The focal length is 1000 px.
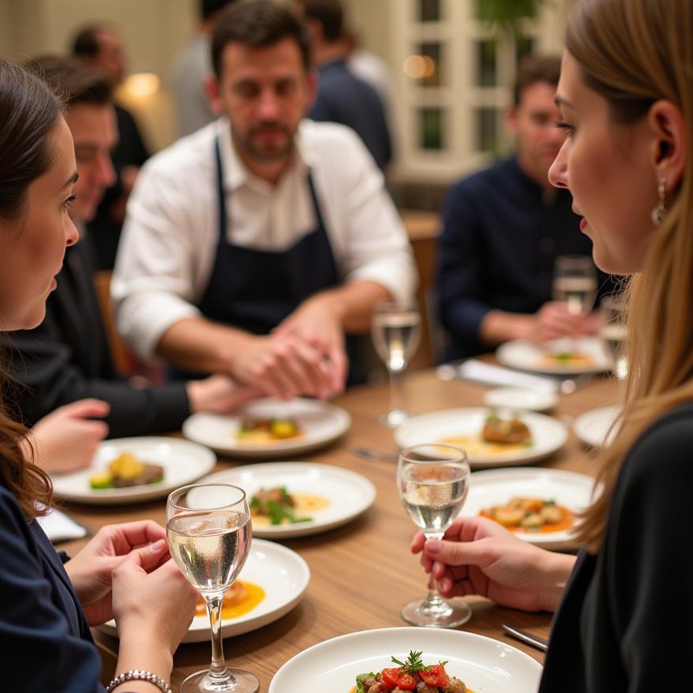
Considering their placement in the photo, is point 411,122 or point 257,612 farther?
point 411,122

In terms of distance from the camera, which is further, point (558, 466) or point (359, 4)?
point (359, 4)

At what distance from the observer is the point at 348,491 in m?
1.81

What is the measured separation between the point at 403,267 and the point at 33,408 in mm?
1347

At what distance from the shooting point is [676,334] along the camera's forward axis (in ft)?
2.77

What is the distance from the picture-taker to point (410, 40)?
25.5ft

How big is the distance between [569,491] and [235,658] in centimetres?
75

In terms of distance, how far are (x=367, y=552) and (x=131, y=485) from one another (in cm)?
51

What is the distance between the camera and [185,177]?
9.72 feet

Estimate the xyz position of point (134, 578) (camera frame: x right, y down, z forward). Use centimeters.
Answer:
(-26, 29, 123)

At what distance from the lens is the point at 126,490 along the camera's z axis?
1.81 metres

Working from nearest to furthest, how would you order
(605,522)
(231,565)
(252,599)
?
(605,522)
(231,565)
(252,599)

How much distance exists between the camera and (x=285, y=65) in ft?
9.51

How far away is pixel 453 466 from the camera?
134cm

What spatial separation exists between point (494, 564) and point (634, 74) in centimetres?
71

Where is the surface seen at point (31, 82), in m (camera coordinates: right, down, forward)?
(-0.35, -0.29, 1.11)

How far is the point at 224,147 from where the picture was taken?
303cm

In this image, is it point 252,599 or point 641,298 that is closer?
point 641,298

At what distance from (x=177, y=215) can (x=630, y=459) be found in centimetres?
228

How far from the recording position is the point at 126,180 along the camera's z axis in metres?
5.48

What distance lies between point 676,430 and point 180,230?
90.7 inches

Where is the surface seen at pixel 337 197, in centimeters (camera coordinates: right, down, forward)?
(-3, -47, 313)

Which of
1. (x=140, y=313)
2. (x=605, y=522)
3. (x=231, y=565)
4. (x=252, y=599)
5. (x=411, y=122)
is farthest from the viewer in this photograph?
(x=411, y=122)
